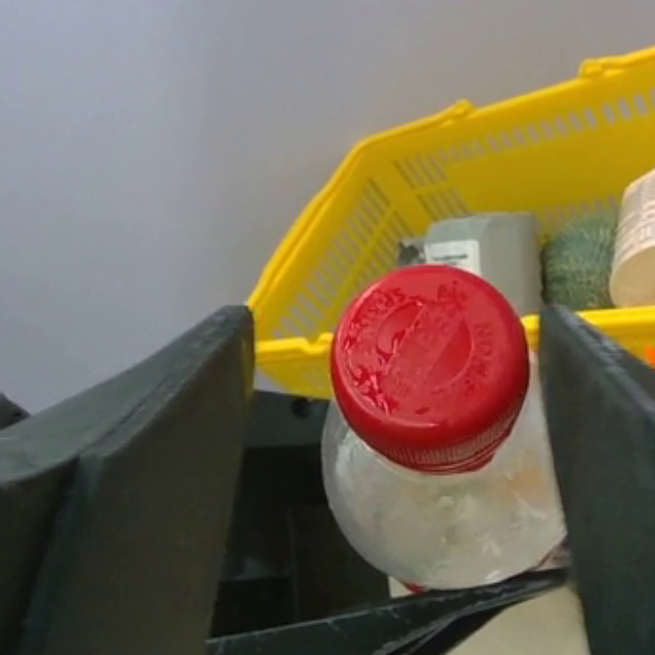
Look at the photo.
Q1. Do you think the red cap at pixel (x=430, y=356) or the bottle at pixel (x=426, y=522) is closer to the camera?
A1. The red cap is the nearer one.

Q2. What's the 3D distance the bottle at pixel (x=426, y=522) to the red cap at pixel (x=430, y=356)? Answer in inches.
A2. My estimate is 2.7 in.

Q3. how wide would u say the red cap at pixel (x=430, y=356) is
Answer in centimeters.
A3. About 3.1 cm across.

